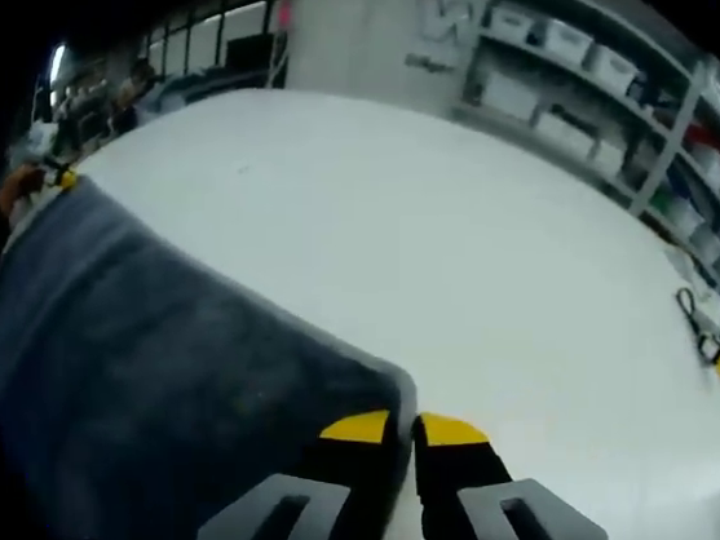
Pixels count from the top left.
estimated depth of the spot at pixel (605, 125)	134cm.
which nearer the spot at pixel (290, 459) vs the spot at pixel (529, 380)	The spot at pixel (290, 459).
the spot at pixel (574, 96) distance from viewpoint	136cm.
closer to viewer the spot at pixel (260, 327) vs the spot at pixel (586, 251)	The spot at pixel (260, 327).
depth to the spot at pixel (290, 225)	24cm.
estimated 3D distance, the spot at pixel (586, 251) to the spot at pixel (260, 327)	39cm.
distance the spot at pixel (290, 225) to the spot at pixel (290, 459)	19cm.
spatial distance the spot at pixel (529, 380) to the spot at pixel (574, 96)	248cm.
